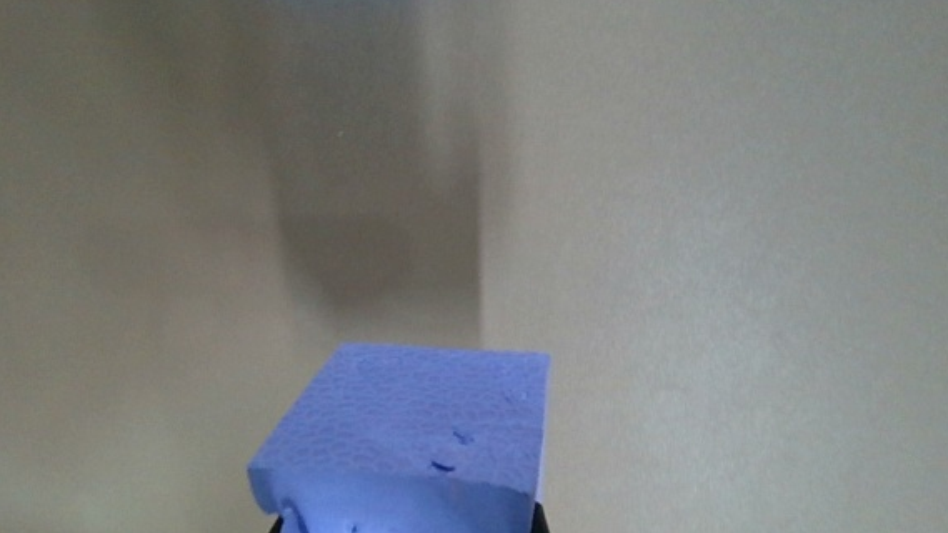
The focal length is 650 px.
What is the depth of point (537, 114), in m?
0.233
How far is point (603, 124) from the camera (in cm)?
23.2
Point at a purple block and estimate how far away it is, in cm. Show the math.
Location: (397, 472)
Endpoints: (267, 510), (528, 528)
Apparent size = √((528 − 267)² + (528 − 510)²) = 262 px
Physical size ≈ 5.4 cm
Depth = focal length × physical size ÷ apparent size = 650 × 5.4 ÷ 262 = 13.4 cm
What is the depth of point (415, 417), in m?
0.147
